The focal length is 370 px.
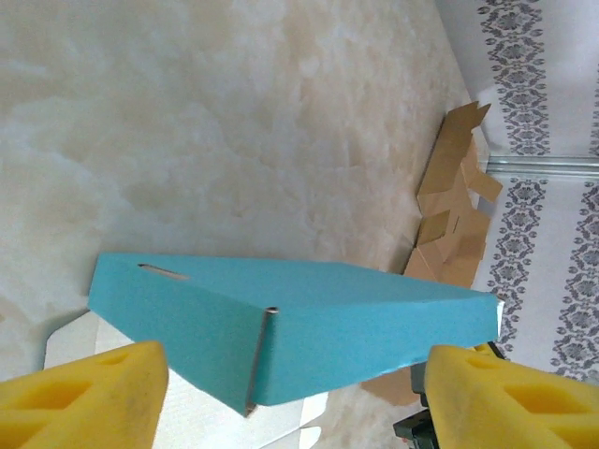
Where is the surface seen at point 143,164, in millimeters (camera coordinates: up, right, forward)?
(35, -82, 200)

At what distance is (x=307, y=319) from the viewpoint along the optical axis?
116 mm

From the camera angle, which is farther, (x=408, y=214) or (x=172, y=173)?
(x=408, y=214)

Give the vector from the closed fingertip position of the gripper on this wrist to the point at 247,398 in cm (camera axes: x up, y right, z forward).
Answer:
(-1.5, -1.4, 1.1)

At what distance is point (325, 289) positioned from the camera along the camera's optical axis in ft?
0.527

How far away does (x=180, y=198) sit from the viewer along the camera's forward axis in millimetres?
221

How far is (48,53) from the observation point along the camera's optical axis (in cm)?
16.0

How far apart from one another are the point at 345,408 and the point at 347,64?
1.223 ft

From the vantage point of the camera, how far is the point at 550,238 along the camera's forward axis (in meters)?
0.740

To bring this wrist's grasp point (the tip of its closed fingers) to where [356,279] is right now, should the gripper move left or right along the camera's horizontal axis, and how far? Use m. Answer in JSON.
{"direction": "right", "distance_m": 0.036}

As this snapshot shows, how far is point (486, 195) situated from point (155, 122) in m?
0.645

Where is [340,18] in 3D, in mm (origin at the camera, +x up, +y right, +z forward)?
(181, 40, 315)

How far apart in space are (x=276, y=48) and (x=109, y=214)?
16.5 cm

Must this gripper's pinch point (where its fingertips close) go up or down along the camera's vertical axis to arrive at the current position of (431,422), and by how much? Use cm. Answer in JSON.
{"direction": "down", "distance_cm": 11.0}

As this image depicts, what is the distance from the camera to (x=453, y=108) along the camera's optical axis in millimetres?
568

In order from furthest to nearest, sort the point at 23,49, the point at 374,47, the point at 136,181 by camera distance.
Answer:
the point at 374,47 > the point at 136,181 > the point at 23,49

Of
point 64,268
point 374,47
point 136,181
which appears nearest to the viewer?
point 64,268

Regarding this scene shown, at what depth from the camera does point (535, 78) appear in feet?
1.864

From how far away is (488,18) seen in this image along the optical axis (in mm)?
492

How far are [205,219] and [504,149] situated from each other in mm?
767

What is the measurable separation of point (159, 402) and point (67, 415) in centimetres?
3.4

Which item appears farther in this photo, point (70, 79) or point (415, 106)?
point (415, 106)

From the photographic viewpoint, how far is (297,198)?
0.306 meters

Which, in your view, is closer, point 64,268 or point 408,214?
point 64,268

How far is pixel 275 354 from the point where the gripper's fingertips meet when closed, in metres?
0.014

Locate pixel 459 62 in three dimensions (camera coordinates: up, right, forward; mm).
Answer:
(263, 264, 581)

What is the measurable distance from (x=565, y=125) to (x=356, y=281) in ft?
2.206
